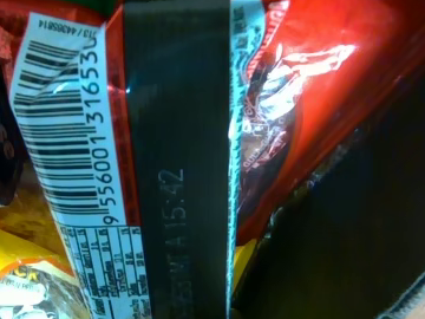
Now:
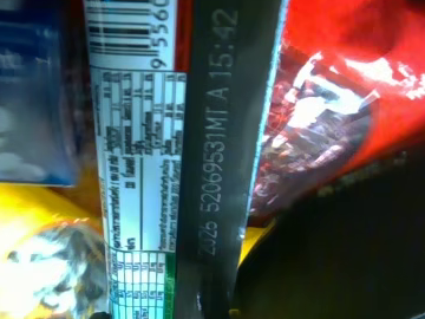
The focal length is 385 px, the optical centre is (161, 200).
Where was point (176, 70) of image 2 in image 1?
moved
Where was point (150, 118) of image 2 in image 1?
moved
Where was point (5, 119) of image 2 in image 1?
out of view
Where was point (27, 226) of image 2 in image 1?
out of view
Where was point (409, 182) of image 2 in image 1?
[368, 154]
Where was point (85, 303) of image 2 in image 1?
out of view
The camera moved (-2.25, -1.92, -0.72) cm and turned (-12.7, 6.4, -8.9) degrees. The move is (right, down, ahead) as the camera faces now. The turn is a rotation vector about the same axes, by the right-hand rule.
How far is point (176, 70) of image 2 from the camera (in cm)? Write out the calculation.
Match in image 1: it moved, so can't triangulate
Depth by eye ≈ 6.0 cm
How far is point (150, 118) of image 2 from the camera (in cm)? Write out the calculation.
Match in image 1: it moved, so can't triangulate
Depth by eye ≈ 6.5 cm
